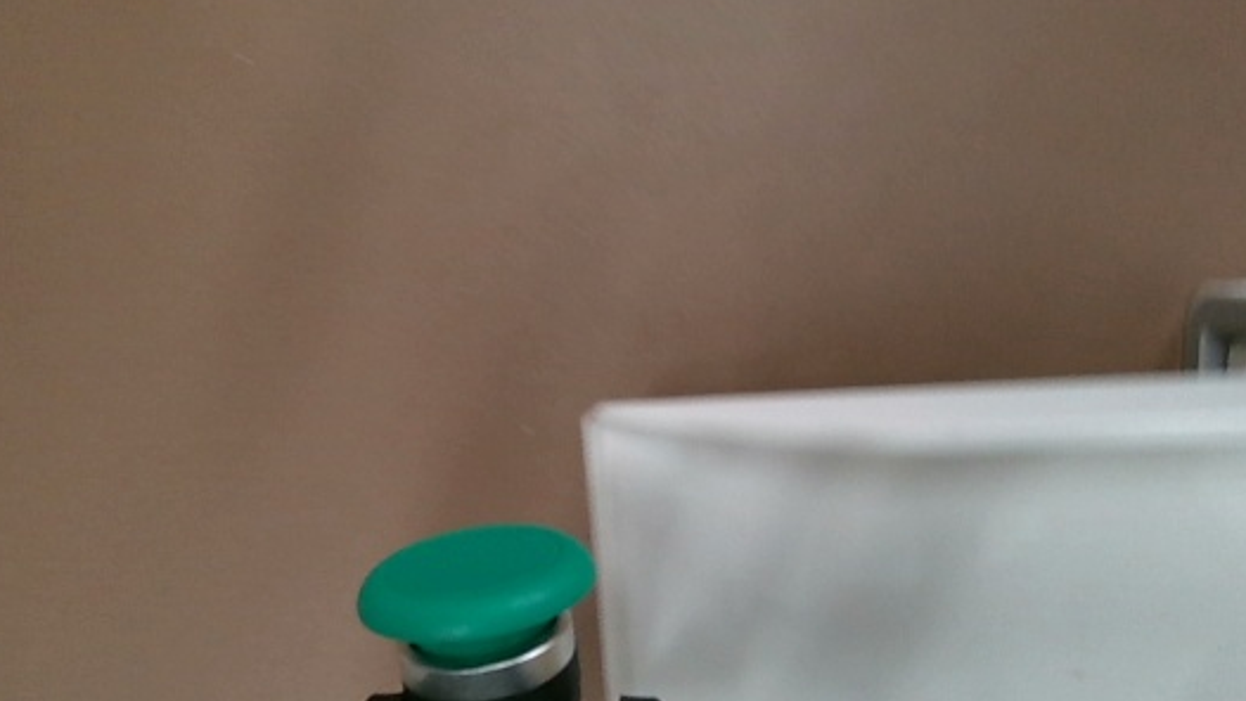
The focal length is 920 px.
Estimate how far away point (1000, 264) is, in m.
0.308
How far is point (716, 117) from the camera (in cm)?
31.0
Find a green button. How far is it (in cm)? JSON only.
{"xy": [470, 595], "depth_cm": 13.8}
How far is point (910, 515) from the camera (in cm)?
24.7
